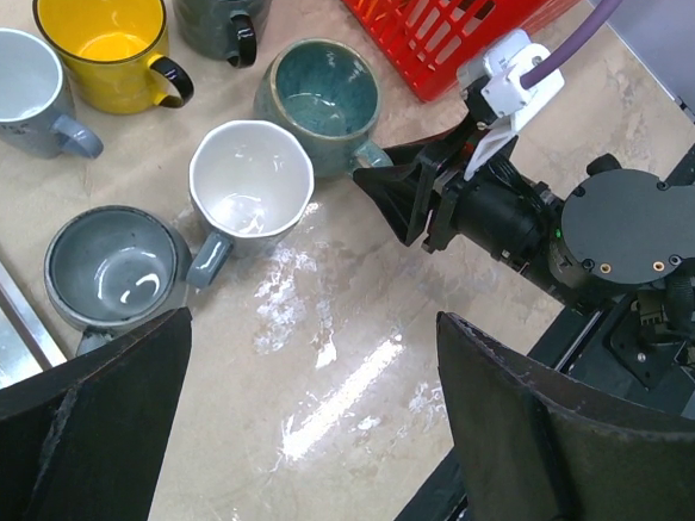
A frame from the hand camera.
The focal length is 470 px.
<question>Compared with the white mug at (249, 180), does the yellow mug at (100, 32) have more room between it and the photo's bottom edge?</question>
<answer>Yes</answer>
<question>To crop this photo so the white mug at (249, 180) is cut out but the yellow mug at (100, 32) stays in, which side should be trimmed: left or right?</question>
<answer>Right</answer>
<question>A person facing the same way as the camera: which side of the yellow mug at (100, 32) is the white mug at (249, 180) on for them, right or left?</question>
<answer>Right</answer>
